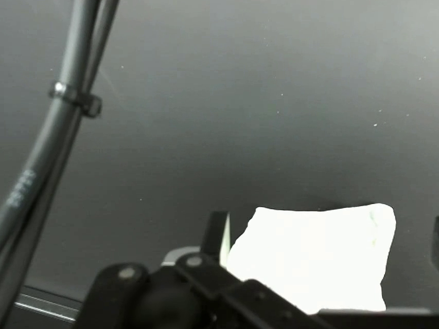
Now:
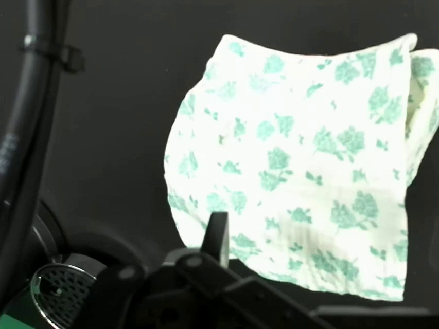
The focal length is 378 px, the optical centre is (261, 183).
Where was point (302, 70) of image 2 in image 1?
[310, 221]
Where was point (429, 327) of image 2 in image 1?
on the gripper
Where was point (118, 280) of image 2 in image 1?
on the gripper
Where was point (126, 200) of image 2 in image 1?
hidden
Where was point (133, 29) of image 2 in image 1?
[200, 205]
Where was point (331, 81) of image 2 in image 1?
[329, 228]
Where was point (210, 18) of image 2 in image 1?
[249, 195]
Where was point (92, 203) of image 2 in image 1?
hidden
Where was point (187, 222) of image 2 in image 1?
hidden
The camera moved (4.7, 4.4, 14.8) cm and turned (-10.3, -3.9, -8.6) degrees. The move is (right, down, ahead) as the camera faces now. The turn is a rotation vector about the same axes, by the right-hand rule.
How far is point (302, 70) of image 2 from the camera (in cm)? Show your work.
Match in image 1: (310, 221)
Lens distortion: small
With the camera's turn undone = (310, 221) rotated by (10.3, 3.9, 8.6) degrees = (335, 162)
Disparity in y = 162 - 70 = 92 px
Pixels from centre = 162 - 183 = -21 px
Depth = (focal length * move down - pixels from centre * move ahead) / disparity = (378 * 4.4 - (-21) * 14.8) / 92 = (1663.2 - (-310.8)) / 92 = 1974 / 92 = 21.5 cm
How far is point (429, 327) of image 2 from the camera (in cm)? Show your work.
Match in image 1: it moves with the camera, so can't triangulate
Estimated depth: about 9.1 cm
